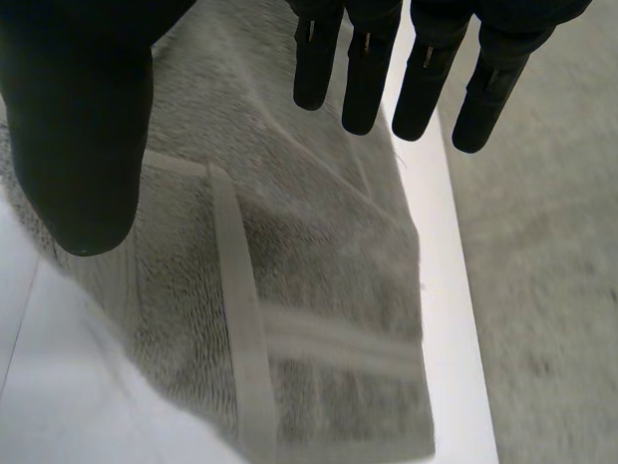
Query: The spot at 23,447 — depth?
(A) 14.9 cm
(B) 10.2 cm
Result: A
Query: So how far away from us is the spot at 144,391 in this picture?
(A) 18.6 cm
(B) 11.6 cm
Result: A
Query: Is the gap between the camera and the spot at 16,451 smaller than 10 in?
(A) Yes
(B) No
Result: A
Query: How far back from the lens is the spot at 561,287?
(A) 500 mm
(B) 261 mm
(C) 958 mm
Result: A
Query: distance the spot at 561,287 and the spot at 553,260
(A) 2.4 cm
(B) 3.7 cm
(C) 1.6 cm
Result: B
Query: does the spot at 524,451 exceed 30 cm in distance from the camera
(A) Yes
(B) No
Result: A
